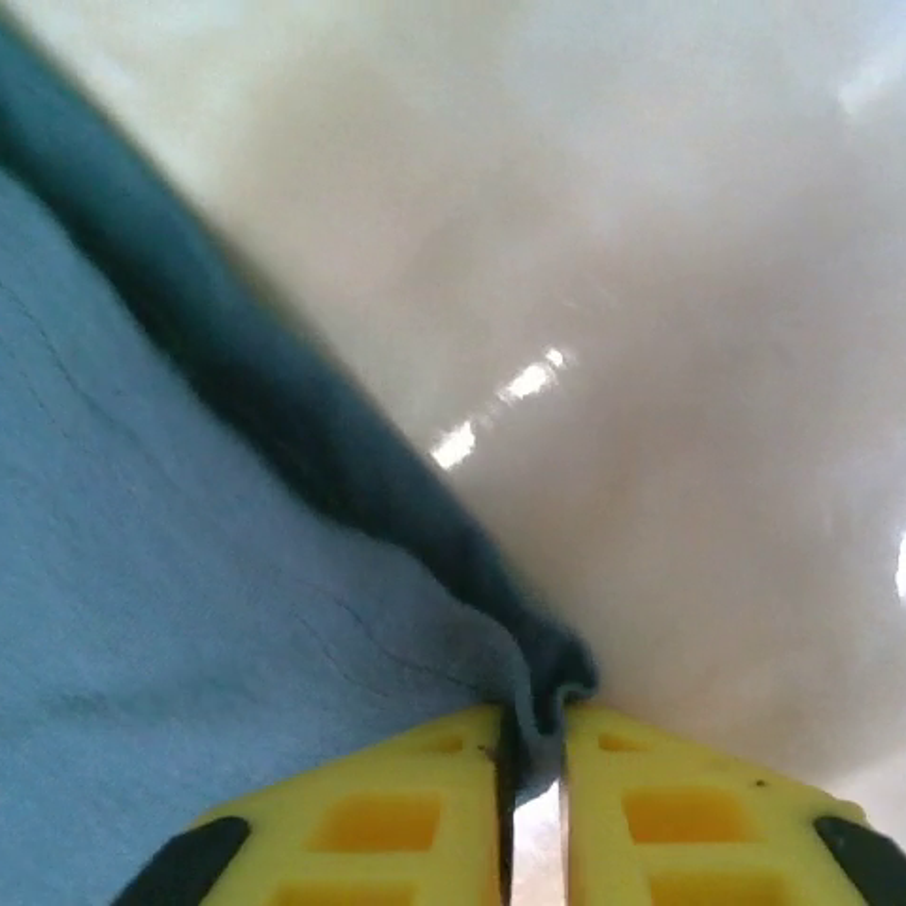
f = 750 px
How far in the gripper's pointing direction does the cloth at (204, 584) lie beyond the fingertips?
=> 0.5 centimetres
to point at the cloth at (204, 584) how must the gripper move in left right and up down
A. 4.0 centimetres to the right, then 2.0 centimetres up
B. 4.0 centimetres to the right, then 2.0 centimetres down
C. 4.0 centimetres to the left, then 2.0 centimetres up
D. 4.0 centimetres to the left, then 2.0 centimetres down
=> C
